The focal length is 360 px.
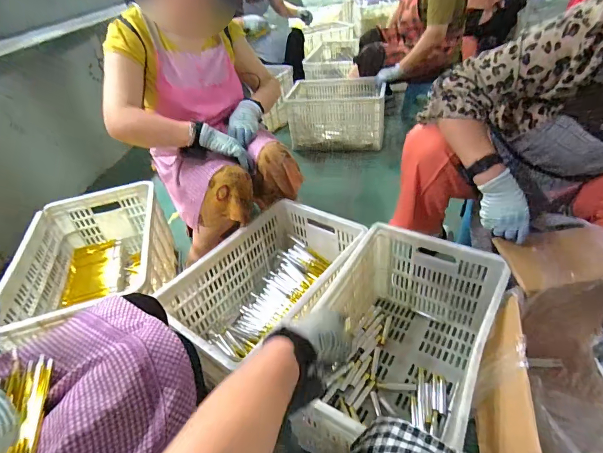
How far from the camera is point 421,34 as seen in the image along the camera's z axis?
141.0cm

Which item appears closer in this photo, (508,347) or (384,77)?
(508,347)

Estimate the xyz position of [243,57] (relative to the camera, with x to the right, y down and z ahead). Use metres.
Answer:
(-0.172, -0.503, 1.061)

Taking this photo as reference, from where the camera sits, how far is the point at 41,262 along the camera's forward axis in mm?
981

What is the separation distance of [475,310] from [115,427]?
2.456 feet

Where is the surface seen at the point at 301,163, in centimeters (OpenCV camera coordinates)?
(0.0, -29.7, 168.7)

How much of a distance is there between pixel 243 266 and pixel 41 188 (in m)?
1.218

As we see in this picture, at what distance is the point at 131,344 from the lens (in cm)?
47.2

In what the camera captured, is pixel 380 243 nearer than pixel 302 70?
Yes

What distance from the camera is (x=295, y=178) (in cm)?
94.8

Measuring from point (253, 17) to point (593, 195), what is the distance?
171.1 cm

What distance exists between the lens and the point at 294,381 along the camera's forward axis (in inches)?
14.68

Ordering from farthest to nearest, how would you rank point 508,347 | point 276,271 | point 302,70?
point 302,70 → point 276,271 → point 508,347

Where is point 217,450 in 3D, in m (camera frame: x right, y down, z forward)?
(-0.061, 0.162, 0.258)

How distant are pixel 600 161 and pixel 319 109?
3.379 feet

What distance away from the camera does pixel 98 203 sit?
1.096 metres

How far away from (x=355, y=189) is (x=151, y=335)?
1.301 metres

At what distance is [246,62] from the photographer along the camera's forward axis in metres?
1.074

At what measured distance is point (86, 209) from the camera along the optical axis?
110.6cm

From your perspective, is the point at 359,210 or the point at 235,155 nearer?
the point at 235,155

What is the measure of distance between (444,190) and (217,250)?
0.540 m

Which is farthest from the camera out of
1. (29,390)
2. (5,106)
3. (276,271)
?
(5,106)

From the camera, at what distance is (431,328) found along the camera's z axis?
0.891 m
